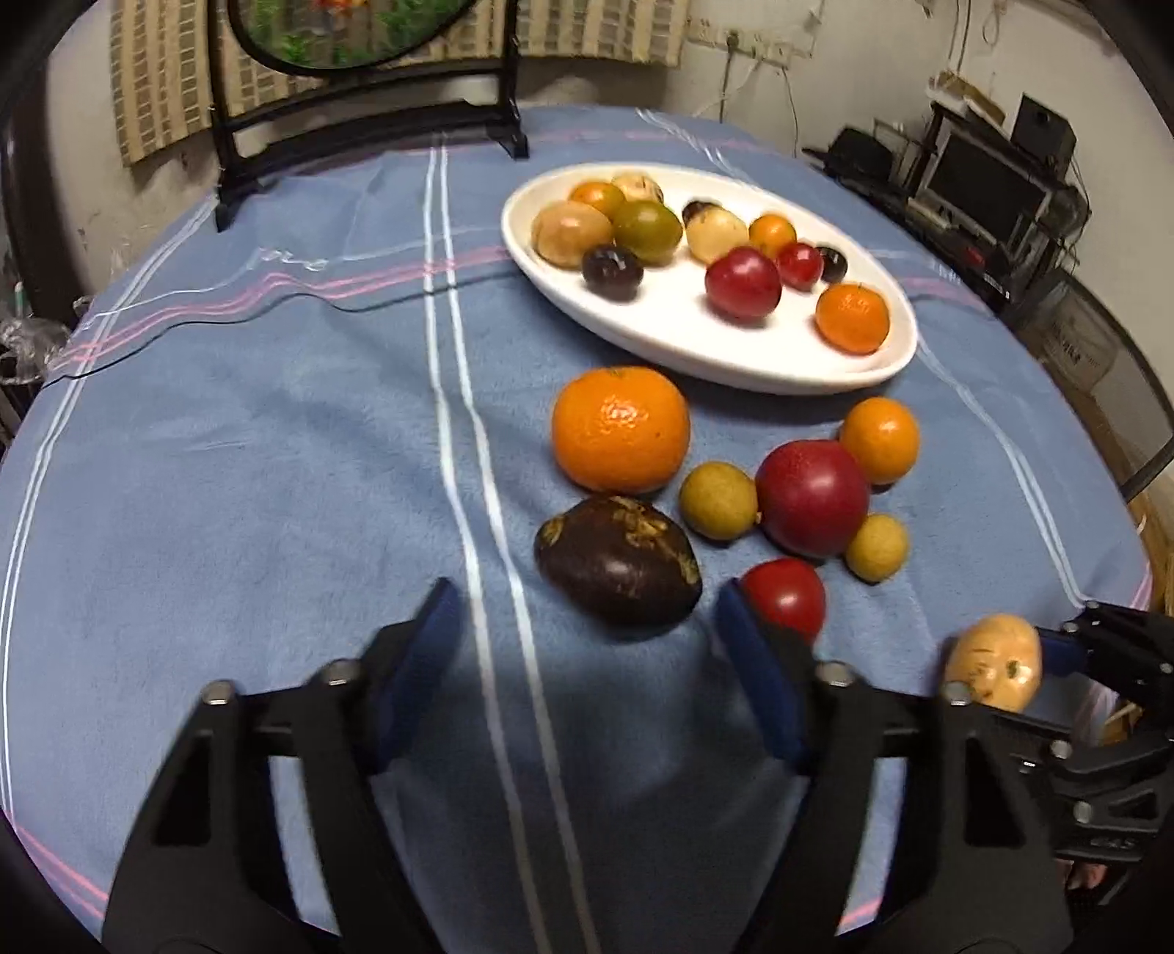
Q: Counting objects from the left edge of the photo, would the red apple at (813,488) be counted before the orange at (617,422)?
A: no
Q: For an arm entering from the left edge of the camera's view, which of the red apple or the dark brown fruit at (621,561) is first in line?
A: the dark brown fruit
